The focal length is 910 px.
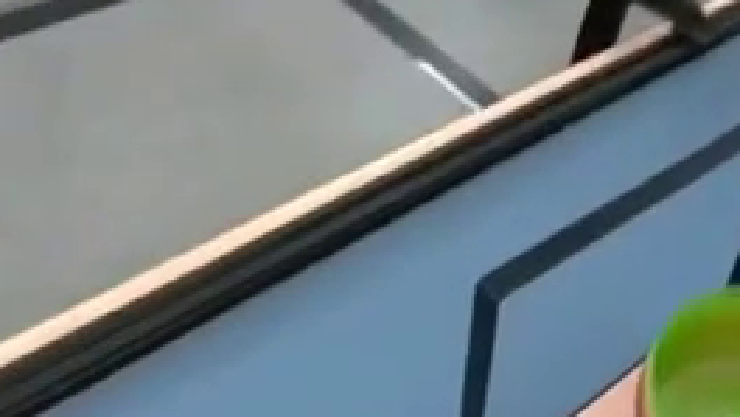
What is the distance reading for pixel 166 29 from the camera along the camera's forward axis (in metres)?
2.077

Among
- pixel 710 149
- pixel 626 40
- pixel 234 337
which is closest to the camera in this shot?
pixel 710 149

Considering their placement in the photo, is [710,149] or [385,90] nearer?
[710,149]

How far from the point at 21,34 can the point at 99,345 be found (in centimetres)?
168.0

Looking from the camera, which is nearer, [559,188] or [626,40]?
[559,188]

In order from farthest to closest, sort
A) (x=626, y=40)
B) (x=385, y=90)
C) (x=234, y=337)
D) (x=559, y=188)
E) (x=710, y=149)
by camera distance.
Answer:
(x=385, y=90) → (x=626, y=40) → (x=559, y=188) → (x=234, y=337) → (x=710, y=149)

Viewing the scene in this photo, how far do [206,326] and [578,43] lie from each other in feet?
1.308

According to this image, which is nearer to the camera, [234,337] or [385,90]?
[234,337]

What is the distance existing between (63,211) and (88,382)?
128.4 centimetres

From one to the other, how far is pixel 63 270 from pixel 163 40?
2.077ft

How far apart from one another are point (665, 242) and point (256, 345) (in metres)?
0.262

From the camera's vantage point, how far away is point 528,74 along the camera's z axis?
81.98 inches

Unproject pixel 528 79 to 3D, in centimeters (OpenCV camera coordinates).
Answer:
(35.9, -28.9, 206.5)

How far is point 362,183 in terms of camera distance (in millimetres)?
562

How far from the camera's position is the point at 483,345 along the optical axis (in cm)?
29.9

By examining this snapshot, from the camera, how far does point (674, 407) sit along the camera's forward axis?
37.7cm

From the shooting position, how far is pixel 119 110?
1.890m

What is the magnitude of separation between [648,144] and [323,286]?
26.3cm

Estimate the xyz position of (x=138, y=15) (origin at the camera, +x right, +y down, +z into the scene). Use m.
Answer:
(-0.456, -0.390, 2.106)

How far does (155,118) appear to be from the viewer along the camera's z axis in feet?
6.162

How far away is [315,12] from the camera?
7.116ft

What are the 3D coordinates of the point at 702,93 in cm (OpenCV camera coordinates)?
(25.5, -9.2, 68.3)

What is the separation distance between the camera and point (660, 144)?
2.082 feet
